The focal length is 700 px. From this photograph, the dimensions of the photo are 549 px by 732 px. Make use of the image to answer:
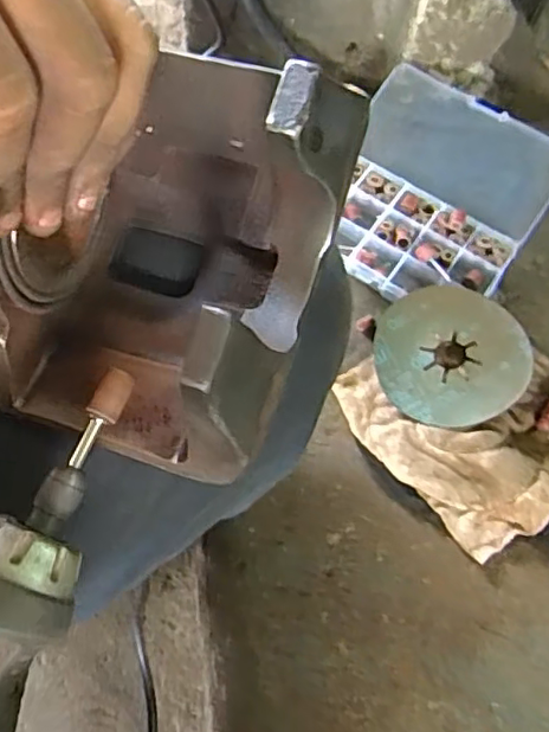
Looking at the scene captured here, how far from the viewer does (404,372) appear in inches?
20.72

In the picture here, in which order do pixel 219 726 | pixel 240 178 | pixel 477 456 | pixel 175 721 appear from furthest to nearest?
pixel 175 721
pixel 477 456
pixel 219 726
pixel 240 178

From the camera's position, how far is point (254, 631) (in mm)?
454

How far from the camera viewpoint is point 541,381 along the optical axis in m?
0.54

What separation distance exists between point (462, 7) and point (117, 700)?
2.217ft

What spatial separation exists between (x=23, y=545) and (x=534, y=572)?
41.3 cm

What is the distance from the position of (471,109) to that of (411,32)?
0.274ft

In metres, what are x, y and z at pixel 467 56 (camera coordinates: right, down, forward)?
(0.171, -0.276, 0.645)

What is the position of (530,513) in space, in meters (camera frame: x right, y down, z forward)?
(0.170, 0.099, 0.481)

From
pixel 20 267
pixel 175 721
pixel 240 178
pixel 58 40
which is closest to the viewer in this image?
pixel 58 40

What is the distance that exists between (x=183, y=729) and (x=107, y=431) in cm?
52.6

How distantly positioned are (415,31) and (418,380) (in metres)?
0.31

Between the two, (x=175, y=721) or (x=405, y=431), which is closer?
(x=405, y=431)

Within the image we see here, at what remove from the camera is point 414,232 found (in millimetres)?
582

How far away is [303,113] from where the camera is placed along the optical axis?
16.8cm

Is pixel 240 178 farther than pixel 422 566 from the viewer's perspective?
No

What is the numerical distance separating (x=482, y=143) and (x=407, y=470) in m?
0.30

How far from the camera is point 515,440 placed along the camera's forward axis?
1.704ft

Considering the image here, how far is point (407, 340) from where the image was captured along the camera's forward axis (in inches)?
20.98

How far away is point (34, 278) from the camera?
192 millimetres

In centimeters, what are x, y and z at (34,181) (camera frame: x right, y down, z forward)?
(-5.7, -4.3, 16.1)

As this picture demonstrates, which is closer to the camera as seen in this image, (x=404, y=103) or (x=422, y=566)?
(x=422, y=566)

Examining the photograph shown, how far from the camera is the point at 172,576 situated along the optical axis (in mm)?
680
